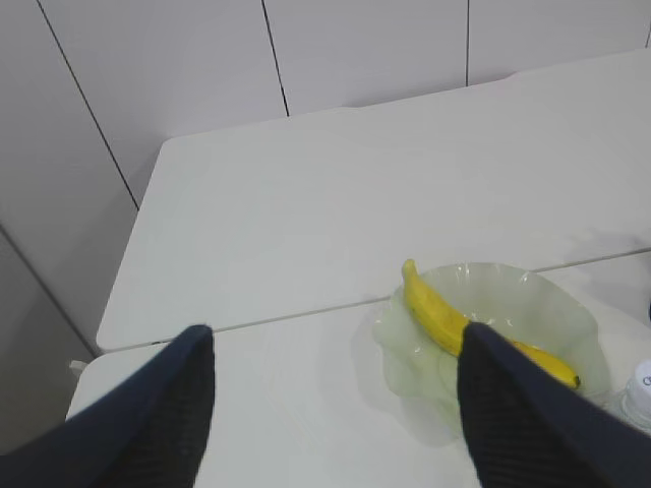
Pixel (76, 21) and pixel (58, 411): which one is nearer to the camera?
pixel (76, 21)
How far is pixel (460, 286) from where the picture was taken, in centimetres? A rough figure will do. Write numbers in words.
fifty-eight centimetres
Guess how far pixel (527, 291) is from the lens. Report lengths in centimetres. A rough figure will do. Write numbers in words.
fifty-six centimetres
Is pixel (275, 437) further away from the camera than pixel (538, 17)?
no
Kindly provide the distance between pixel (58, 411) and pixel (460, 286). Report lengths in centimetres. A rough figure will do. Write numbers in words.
one hundred twenty-eight centimetres
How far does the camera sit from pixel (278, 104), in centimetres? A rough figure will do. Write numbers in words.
one hundred eleven centimetres
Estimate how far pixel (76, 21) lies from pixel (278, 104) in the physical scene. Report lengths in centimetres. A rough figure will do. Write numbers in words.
forty-one centimetres
